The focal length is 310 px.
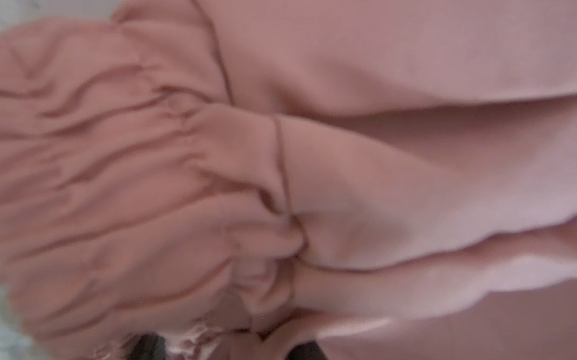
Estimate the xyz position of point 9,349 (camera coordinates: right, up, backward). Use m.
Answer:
(-0.081, -0.047, -0.079)

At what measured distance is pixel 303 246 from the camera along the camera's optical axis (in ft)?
0.282

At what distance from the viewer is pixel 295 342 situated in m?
0.085

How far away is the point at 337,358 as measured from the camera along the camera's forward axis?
11.0 cm

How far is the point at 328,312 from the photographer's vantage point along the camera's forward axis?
0.092 meters

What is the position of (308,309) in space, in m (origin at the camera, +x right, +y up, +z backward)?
(0.005, -0.033, -0.091)

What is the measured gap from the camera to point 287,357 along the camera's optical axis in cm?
8.9

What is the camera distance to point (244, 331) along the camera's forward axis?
90mm

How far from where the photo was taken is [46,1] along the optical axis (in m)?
0.062

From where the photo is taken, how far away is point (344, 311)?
0.091 meters

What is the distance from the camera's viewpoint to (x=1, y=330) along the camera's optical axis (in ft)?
0.253
